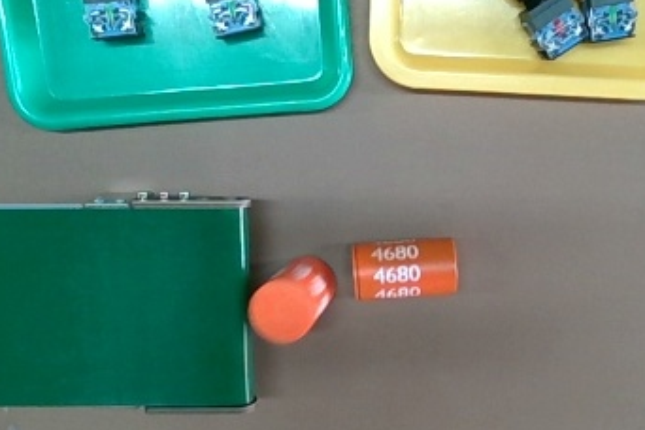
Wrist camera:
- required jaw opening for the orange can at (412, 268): 44 millimeters
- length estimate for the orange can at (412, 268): 80 millimeters
